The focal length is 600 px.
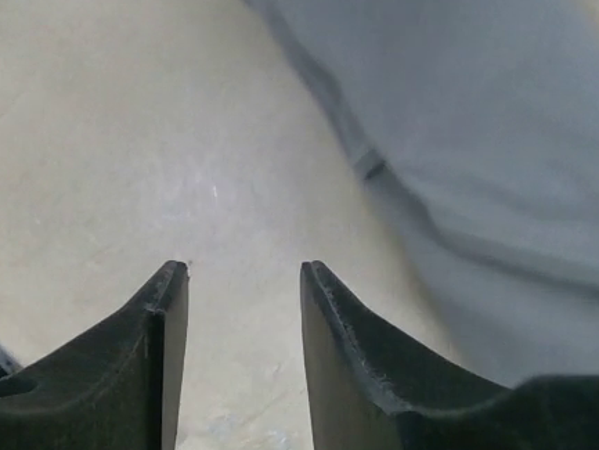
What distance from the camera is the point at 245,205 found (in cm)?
21.9

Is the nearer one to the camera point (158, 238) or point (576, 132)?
point (576, 132)

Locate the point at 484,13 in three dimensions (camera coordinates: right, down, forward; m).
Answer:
(0.057, -0.065, 0.188)

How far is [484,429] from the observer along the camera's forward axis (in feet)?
0.144

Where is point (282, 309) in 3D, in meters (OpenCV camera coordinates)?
(-0.007, 0.031, 0.222)

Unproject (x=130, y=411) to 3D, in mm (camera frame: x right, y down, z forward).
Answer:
(-22, 25, 78)

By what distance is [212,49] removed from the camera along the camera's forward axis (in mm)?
213

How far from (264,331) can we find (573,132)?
12.3 cm

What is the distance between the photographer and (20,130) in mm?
240

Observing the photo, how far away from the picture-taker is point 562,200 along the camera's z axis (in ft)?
0.628

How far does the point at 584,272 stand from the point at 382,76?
88 mm

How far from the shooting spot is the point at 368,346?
0.091 m

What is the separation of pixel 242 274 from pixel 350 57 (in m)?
0.086

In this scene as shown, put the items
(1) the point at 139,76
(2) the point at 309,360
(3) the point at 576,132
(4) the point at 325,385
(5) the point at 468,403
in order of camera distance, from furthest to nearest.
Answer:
(1) the point at 139,76 → (3) the point at 576,132 → (2) the point at 309,360 → (4) the point at 325,385 → (5) the point at 468,403

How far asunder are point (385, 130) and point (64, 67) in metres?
0.128

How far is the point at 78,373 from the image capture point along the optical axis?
7.8 cm

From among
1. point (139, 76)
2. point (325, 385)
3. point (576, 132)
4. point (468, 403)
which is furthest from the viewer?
point (139, 76)

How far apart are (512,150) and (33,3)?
0.614ft

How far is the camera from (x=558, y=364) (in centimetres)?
19.9

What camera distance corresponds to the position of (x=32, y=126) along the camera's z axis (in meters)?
0.238

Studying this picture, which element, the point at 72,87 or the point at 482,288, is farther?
the point at 72,87

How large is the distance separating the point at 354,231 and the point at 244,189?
0.141 ft

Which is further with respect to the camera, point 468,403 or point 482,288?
point 482,288
